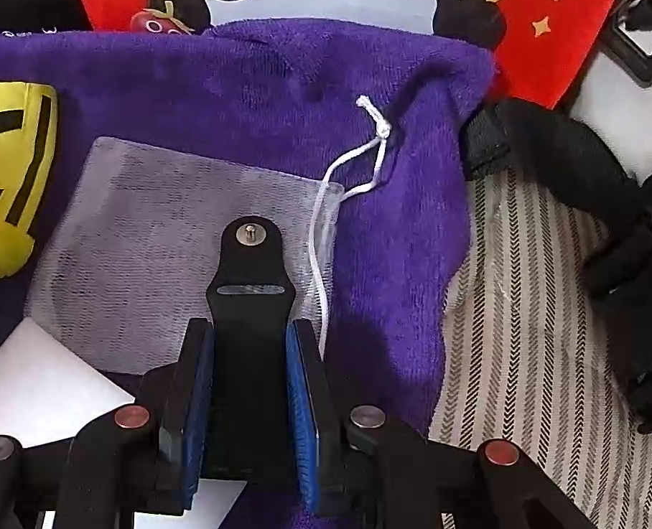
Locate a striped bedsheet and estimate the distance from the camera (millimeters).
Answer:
[528,342], 152 millimeters

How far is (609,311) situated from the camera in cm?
14.9

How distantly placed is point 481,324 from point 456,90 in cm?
8.3

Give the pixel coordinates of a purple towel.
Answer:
(241, 77)

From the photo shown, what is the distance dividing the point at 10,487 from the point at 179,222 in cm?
11.0

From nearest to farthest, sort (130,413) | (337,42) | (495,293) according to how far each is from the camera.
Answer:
(130,413)
(337,42)
(495,293)

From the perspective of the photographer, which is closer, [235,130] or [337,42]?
[337,42]

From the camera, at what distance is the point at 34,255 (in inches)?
5.58

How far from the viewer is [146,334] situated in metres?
0.13

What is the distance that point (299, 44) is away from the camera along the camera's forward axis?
140mm

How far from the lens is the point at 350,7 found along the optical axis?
0.454 ft

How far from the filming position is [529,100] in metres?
0.16

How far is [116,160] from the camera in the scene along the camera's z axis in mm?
153

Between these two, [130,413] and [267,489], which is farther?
[267,489]

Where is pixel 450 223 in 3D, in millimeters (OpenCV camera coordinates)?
(37, -11, 127)

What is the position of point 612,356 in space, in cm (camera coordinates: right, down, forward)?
(11.6, 3.9, 14.8)

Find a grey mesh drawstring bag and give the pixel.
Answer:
(141, 235)

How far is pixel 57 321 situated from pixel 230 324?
6.4 cm

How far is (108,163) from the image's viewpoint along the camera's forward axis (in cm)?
15.3

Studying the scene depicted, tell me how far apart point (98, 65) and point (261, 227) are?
4.11 inches
